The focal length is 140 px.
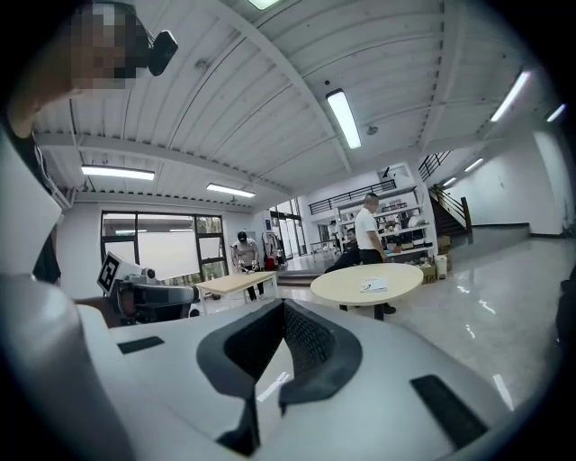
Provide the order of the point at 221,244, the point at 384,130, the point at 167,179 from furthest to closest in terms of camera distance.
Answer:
the point at 221,244 → the point at 167,179 → the point at 384,130

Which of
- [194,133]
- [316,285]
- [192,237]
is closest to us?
[316,285]

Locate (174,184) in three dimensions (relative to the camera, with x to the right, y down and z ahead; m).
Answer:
(-2.449, -1.094, 2.405)

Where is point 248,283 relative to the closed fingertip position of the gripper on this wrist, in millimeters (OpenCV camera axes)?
(-480, 610, 1620)

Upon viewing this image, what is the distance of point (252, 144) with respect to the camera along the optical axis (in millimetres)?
1944

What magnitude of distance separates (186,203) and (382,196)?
493.6 cm

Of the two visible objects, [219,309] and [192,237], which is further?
[192,237]

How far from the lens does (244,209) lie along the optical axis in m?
4.880

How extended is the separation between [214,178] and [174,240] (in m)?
2.175

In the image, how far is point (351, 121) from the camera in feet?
4.225

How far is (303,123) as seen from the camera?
1.670 m

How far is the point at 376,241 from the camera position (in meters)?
1.404

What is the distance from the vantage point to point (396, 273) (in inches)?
36.86

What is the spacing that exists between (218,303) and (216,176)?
2.986m

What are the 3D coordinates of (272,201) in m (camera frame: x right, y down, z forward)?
(-0.450, -1.115, 4.579)

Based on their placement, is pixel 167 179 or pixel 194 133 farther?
pixel 167 179

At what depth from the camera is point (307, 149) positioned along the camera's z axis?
7.459ft

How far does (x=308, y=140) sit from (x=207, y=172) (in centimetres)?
203.6

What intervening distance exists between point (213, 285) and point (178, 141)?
2148mm

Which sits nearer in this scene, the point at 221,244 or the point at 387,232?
the point at 387,232

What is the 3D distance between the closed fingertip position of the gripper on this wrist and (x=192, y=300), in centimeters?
16.3

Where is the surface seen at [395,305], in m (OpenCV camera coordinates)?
(1.630, 1.066, 1.540)

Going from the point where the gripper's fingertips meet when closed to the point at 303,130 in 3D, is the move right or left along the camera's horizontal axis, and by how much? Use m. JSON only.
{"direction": "right", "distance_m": 0.294}

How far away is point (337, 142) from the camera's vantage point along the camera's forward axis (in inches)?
77.04

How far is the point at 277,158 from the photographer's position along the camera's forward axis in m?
2.453

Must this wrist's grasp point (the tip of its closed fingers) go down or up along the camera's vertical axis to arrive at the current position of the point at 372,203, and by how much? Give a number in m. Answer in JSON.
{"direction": "up", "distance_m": 0.437}

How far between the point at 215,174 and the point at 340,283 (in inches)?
116.24
